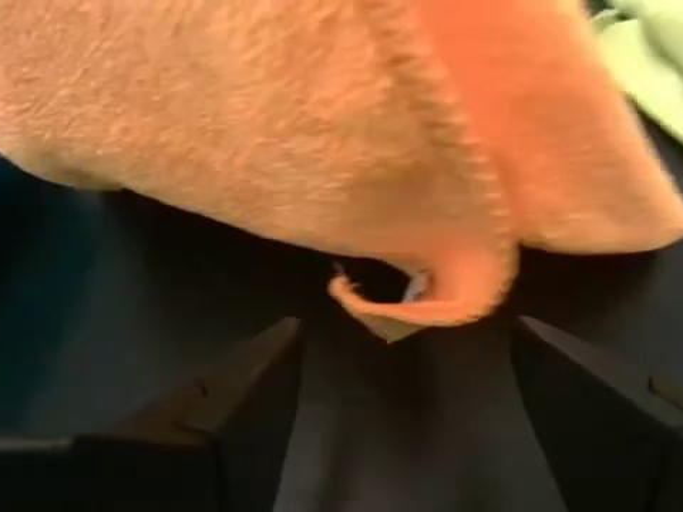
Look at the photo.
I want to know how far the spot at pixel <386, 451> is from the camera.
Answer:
Around 14.1 cm.
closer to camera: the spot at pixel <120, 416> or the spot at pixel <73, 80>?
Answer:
Looks like the spot at pixel <73, 80>.
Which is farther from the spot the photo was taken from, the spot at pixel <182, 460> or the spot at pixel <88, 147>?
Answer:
Looks like the spot at pixel <88, 147>.
